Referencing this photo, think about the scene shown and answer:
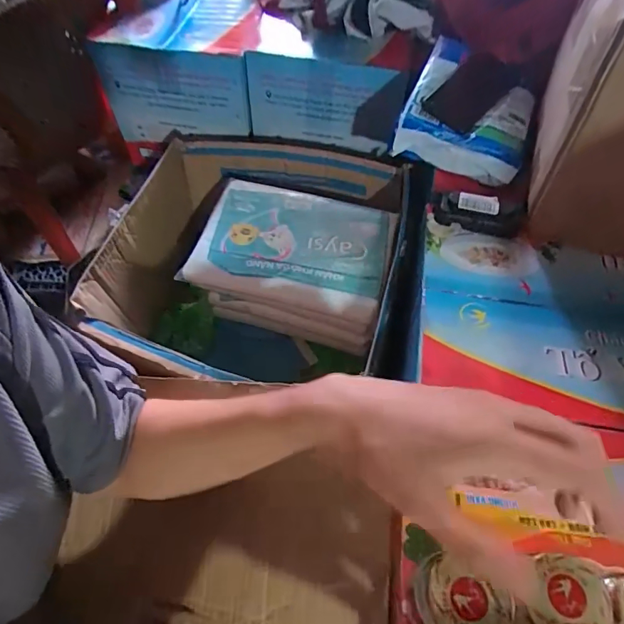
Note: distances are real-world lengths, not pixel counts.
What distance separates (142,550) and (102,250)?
0.40 metres

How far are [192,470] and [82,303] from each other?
1.085 ft

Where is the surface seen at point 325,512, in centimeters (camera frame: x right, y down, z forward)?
(1.1, 17.0, 37.6)

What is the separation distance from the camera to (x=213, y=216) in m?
0.70

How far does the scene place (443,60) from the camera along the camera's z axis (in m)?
0.65

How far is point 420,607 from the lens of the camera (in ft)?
0.88

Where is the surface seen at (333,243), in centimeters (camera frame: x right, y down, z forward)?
(3.3, -10.6, 68.3)

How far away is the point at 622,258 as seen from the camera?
0.57 meters

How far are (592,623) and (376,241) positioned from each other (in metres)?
0.53

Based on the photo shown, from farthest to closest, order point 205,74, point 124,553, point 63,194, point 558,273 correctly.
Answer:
point 63,194 → point 205,74 → point 558,273 → point 124,553

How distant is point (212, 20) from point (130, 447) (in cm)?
83.4

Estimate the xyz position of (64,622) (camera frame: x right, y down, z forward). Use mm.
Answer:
(-238, 299, 426)

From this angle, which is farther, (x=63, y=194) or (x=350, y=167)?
(x=63, y=194)

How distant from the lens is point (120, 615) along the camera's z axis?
0.41 m

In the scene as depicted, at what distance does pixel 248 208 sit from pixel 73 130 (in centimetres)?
70.5

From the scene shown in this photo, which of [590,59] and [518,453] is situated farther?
[590,59]

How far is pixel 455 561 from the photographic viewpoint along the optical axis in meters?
0.26

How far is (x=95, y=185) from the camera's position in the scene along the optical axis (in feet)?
4.03

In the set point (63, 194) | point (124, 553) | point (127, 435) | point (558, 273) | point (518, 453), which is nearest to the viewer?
point (518, 453)

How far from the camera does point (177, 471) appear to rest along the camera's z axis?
0.37 m

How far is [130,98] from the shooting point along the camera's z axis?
814 millimetres

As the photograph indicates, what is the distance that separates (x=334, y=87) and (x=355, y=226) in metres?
0.27

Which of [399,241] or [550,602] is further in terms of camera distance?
[399,241]
